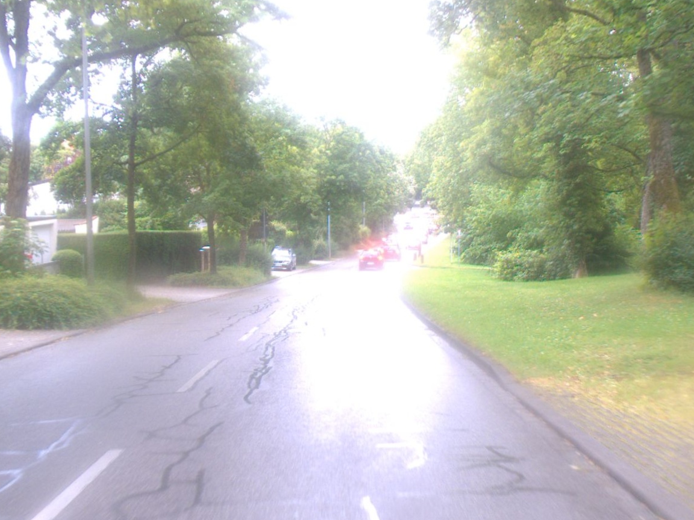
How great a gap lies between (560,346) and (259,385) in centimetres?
410

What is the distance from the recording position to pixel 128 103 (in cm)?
3163

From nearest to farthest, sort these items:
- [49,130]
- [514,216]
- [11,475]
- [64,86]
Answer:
[11,475]
[64,86]
[49,130]
[514,216]

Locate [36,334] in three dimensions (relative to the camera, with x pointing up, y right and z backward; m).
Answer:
(-1.37, -5.99, -18.89)

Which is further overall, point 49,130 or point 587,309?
point 49,130

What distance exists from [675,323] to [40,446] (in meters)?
9.08

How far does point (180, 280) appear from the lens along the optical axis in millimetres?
45636

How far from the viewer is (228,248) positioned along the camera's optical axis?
2204 inches

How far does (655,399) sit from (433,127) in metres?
56.0

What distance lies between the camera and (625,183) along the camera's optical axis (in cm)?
4296

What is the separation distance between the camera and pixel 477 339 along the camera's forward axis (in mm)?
14480

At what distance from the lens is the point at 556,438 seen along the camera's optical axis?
7.99m

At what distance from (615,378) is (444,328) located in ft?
23.3

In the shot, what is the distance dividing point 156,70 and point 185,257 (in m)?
22.2

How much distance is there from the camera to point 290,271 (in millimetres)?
69771

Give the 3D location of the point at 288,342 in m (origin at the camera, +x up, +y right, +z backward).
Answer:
(-1.28, -0.95, -15.85)

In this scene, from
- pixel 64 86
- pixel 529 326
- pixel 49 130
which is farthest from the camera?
pixel 49 130

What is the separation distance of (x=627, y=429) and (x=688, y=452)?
1.04 meters

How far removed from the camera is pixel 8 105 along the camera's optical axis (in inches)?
1044

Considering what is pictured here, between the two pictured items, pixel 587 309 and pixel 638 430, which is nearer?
pixel 638 430

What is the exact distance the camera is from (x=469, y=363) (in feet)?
43.2

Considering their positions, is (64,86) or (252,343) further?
(64,86)

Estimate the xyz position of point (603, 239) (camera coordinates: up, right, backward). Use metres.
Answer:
(0.88, 11.63, -43.84)
